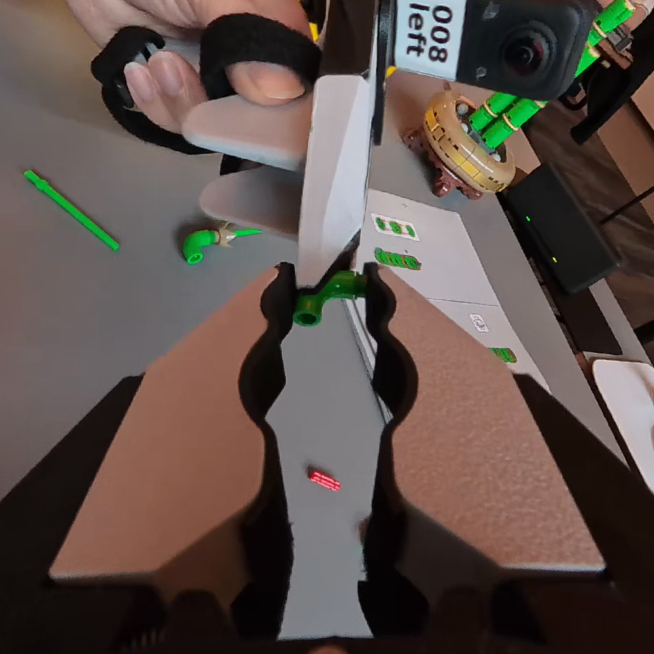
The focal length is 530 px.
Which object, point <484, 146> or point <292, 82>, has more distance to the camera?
point <484, 146>

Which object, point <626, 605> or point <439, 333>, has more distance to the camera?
point <439, 333>

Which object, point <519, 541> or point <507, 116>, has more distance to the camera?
point <507, 116>

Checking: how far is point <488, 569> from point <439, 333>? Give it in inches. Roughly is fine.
2 inches

